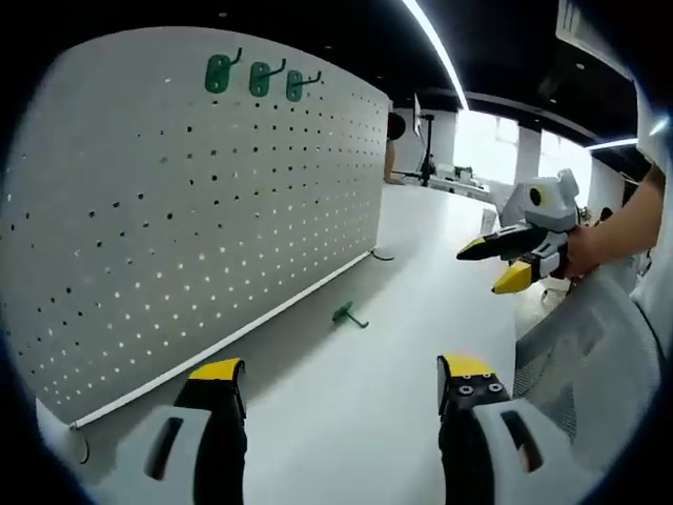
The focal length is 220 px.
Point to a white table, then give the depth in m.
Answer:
(421, 273), 0.455 m

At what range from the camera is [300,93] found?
222mm

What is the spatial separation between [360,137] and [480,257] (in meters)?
0.278

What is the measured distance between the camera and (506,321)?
1.005 ft

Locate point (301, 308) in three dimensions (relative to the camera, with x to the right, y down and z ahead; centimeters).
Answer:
(-5.9, 8.0, 33.9)

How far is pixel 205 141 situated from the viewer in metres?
0.161

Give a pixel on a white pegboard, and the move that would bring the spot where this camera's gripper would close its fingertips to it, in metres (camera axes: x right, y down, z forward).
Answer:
(189, 200), offset (-0.138, -0.104, 0.047)

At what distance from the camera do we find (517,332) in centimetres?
28.3

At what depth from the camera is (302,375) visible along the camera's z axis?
22.9 cm

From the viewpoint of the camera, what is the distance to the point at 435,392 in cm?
20.5

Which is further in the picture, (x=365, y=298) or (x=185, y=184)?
(x=365, y=298)

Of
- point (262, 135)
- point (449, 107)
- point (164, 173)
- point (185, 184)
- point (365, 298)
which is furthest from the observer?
point (449, 107)

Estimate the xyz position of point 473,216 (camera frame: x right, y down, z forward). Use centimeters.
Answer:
(71.0, -21.6, 100.7)

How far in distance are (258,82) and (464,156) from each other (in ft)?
18.492

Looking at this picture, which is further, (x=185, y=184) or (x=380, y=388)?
(x=380, y=388)

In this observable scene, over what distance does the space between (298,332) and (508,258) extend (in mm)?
318

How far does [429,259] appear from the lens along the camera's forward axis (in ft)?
1.694

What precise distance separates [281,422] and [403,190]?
1.544 m

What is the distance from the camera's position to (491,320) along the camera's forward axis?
31.2 cm

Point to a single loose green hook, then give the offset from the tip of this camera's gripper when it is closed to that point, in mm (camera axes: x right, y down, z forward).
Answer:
[345,314], offset (12, 34, 202)
